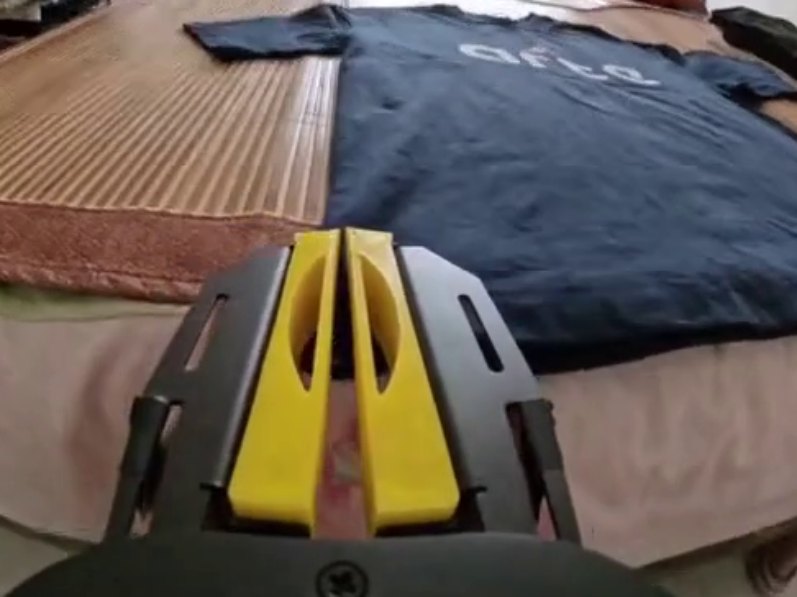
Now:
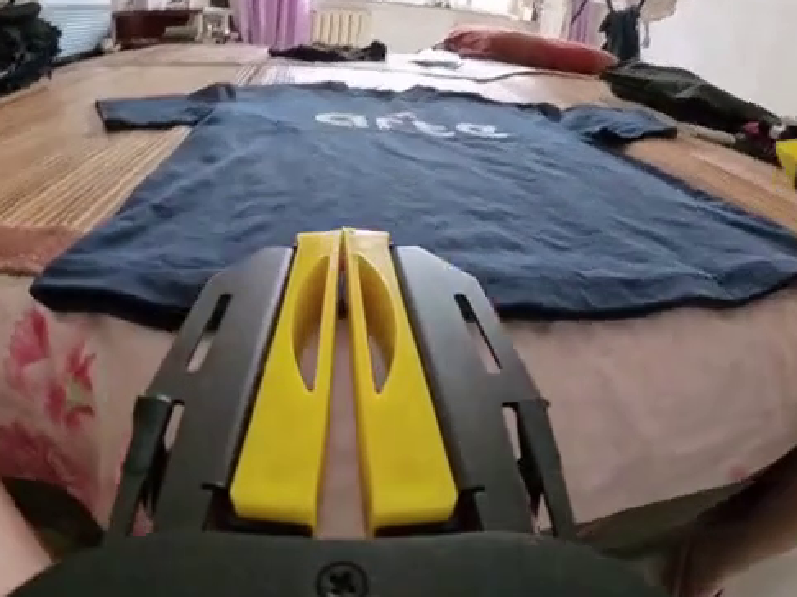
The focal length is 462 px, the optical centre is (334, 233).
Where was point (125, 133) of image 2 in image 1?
[246, 66]
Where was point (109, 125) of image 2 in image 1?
[219, 55]
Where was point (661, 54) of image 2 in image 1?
out of view
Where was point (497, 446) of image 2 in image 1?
on the gripper
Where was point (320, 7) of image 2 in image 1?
out of view
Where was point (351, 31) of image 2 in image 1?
out of view
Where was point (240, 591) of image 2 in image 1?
on the gripper
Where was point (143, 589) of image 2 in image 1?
on the gripper
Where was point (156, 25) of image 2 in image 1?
out of view
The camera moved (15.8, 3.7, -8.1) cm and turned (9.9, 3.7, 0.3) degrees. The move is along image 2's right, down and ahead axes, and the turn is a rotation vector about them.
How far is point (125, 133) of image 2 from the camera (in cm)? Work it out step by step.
Same point in image 1: (246, 66)
Lens distortion: too large to triangulate
Estimated depth ≈ 59.8 cm
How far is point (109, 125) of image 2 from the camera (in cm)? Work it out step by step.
Same point in image 1: (219, 55)
Lens distortion: too large to triangulate
Estimated depth ≈ 62.9 cm
